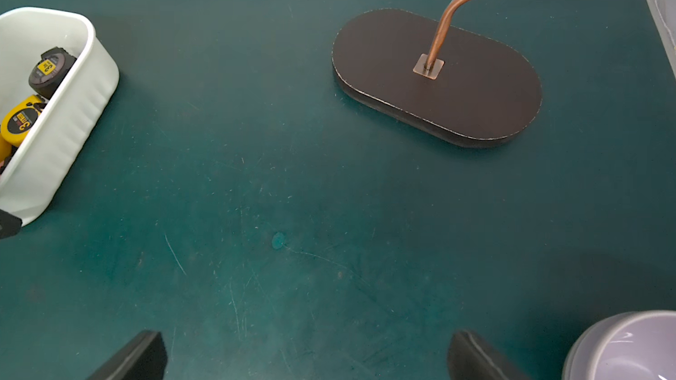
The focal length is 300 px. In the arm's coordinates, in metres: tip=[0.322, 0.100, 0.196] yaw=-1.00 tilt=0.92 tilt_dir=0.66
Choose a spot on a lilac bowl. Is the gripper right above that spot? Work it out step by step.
Lilac bowl: pixel (588, 364)
Where the gripper would land: (326, 342)
Gap right in the picture: about 0.159 m
Gap up in the picture: about -0.009 m
Picture right, in the arm's axes = (cos(yaw), sin(yaw)) = (cos(-1.00), sin(-1.00)) = (0.540, -0.841)
Picture up, in the arm's axes = (-sin(yaw), cos(yaw)) = (0.841, 0.540)
Move = gap right * picture right + gap up * picture up = 0.159 * (0.540, -0.841) + (-0.009) * (0.841, 0.540) = (0.078, -0.139) m
Goal = tip + move = (0.322, 0.100) + (0.078, -0.139) = (0.400, -0.039) m
Distance to move = sqrt(0.078^2 + (-0.139)^2) = 0.159 m
Lined up (within 0.02 m)? 0.159 >= 0.02, so no
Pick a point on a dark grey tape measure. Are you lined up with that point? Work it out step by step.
Dark grey tape measure: pixel (51, 69)
Where the gripper would land: (326, 342)
Gap right in the picture: about -0.305 m
Gap up in the picture: about 0.258 m
Picture right, in the arm's axes = (cos(yaw), sin(yaw)) = (cos(-1.00), sin(-1.00)) = (0.540, -0.841)
Picture up, in the arm's axes = (-sin(yaw), cos(yaw)) = (0.841, 0.540)
Move = gap right * picture right + gap up * picture up = -0.305 * (0.540, -0.841) + 0.258 * (0.841, 0.540) = (0.052, 0.396) m
Goal = tip + move = (0.322, 0.100) + (0.052, 0.396) = (0.374, 0.496) m
Distance to move = sqrt(0.052^2 + 0.396^2) = 0.399 m
Lined up (within 0.02 m)? 0.399 >= 0.02, so no
